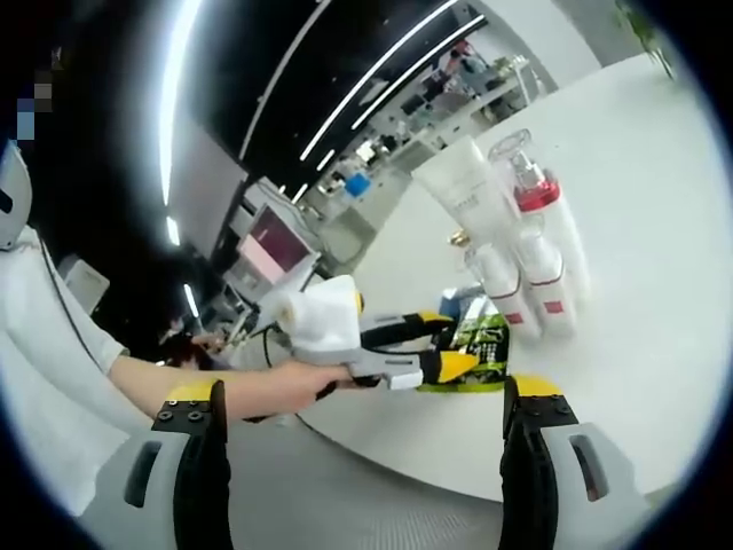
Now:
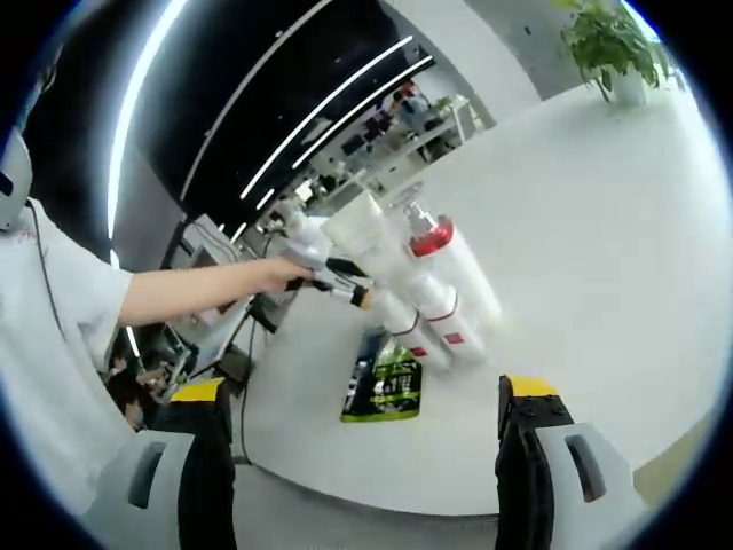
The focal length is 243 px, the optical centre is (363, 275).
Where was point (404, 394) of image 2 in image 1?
[488, 365]
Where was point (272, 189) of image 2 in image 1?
[332, 150]
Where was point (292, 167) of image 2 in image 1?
[351, 128]
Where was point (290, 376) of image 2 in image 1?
hidden
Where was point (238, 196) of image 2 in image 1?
[298, 157]
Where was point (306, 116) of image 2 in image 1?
[361, 77]
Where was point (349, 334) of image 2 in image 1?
[428, 294]
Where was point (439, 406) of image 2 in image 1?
hidden
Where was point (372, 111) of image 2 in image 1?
[429, 71]
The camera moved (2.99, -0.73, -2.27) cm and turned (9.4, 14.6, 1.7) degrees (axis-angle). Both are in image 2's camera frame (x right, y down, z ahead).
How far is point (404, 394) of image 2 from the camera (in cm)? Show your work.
In image 1: (488, 365)
Lens distortion: too large to triangulate
Depth by eye ≈ 24.3 cm
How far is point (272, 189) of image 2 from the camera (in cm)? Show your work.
In image 1: (332, 150)
Lens distortion: too large to triangulate
Depth by eye ≈ 448.5 cm
